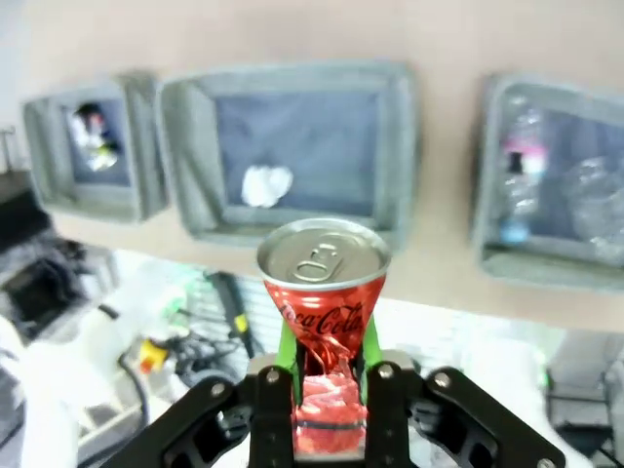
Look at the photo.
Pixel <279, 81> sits 0.401 meters from the camera.
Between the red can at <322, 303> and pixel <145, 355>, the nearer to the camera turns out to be the red can at <322, 303>.
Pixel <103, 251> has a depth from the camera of 1.971 meters.
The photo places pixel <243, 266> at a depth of 0.560 meters.
